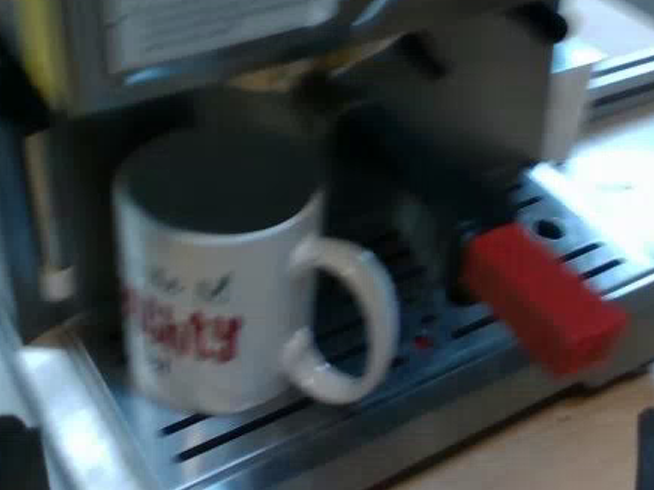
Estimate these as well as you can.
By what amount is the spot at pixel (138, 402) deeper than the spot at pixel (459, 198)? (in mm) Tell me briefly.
116 millimetres.
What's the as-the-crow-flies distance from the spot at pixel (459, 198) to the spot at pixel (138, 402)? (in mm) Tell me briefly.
185 millimetres
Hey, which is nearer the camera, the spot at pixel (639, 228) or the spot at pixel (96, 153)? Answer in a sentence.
I'd say the spot at pixel (96, 153).
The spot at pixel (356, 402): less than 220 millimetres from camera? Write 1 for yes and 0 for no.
0
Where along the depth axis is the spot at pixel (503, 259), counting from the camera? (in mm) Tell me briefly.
256 millimetres.
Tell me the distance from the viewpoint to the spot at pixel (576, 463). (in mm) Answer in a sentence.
The camera is 445 millimetres from the spot at pixel (576, 463).
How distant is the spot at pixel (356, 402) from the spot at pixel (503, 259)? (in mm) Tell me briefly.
Best guess: 155 millimetres.
